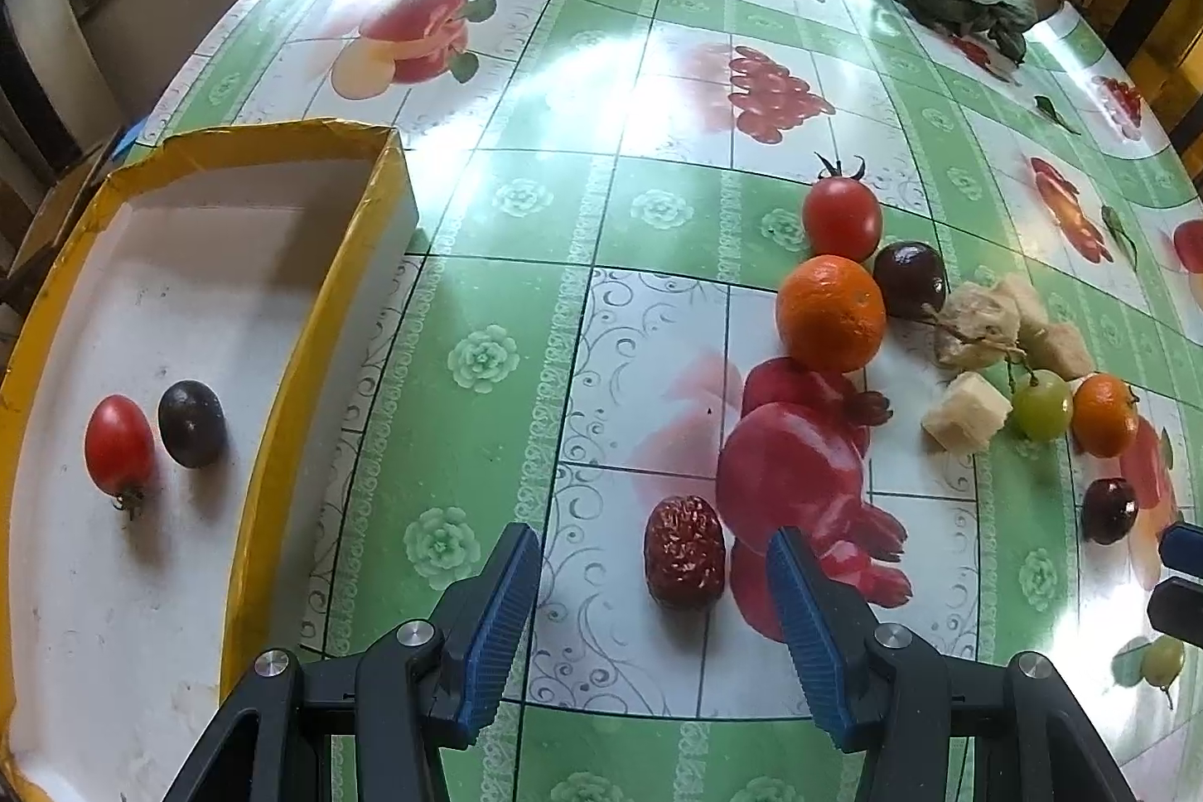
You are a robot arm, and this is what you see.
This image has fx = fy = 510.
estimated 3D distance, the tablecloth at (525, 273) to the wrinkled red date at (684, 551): 104 mm
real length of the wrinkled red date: 29 mm
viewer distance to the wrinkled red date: 122 mm
